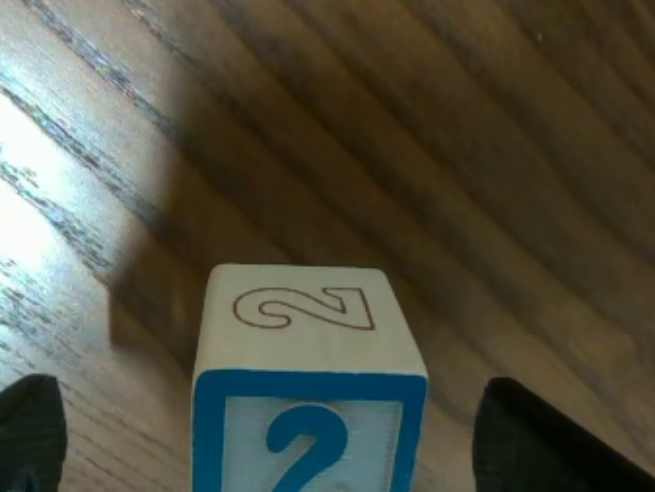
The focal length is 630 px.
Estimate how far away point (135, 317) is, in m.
0.11
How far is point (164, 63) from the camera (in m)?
0.10
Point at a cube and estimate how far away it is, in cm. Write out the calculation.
Position in the image: (308, 370)
Opposite edges: (193, 400), (424, 400)
Apparent size = 424 − 193 = 231 px
True size ≈ 2.9 cm
Depth = focal length × true size ÷ apparent size = 630 × 2.9 ÷ 231 = 7.9 cm
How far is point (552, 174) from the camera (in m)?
0.10
